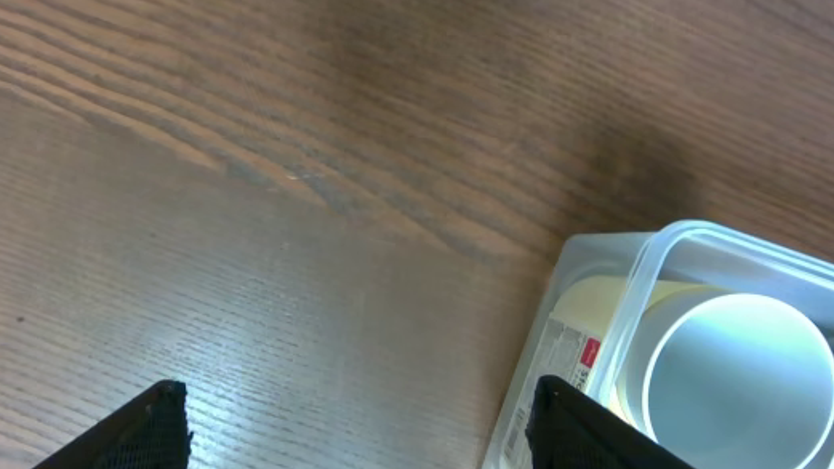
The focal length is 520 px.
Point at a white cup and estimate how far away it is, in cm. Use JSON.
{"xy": [725, 375], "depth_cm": 23.5}
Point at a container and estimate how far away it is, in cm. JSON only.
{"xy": [620, 269], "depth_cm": 22.6}
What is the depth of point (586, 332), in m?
0.232
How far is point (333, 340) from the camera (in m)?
0.296
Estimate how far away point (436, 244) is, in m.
0.298
